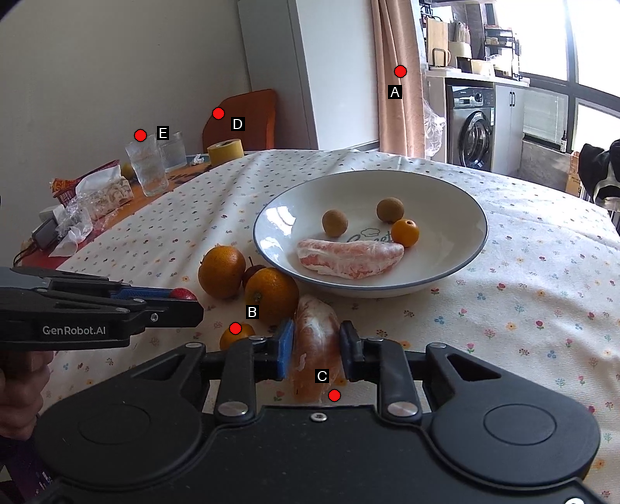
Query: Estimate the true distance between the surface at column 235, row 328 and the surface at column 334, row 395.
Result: 7.7 cm
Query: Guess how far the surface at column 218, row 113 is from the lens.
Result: 123.6 cm
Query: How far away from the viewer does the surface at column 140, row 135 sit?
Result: 108.7 cm
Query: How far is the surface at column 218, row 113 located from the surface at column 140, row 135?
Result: 40.2 cm
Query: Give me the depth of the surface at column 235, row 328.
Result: 18.0 cm
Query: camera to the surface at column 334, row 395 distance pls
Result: 15.2 cm
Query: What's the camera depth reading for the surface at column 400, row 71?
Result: 102.0 cm
